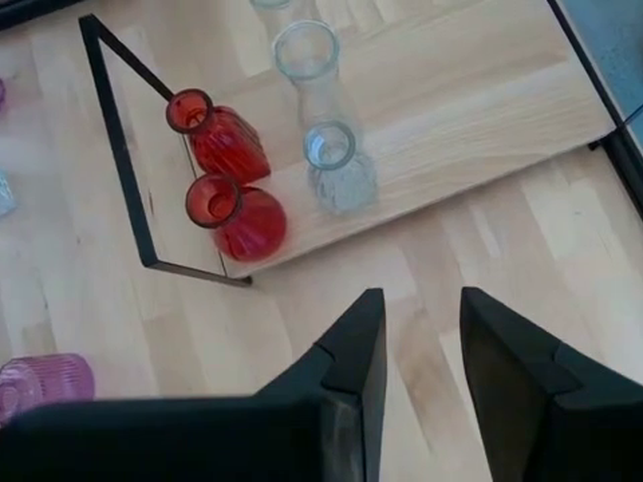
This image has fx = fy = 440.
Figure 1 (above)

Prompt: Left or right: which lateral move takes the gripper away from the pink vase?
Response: Right.

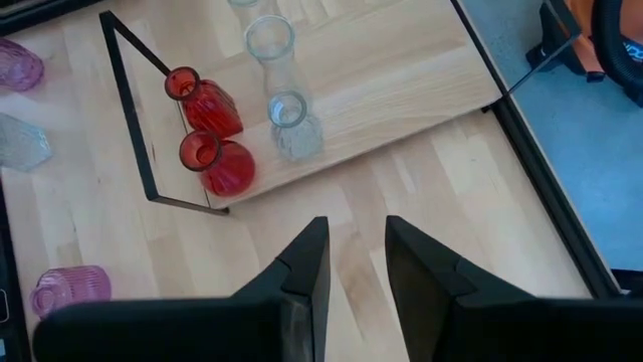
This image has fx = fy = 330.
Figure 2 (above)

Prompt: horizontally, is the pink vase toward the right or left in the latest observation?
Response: Left.

